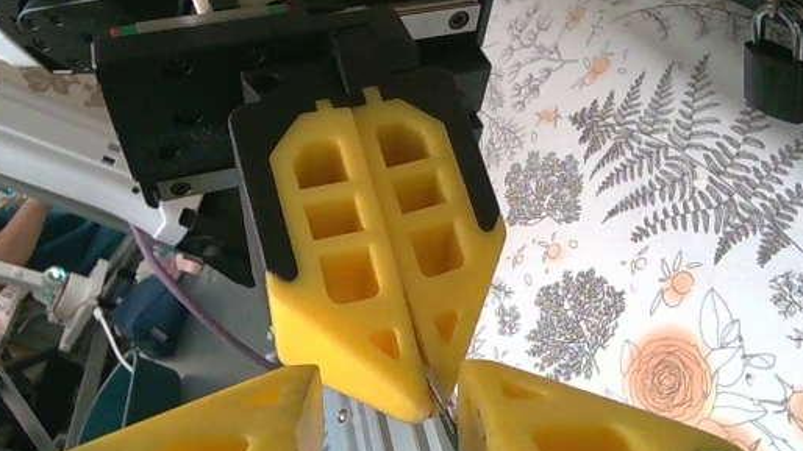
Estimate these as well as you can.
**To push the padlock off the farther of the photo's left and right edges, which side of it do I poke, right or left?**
right

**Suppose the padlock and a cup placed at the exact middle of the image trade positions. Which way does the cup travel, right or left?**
right

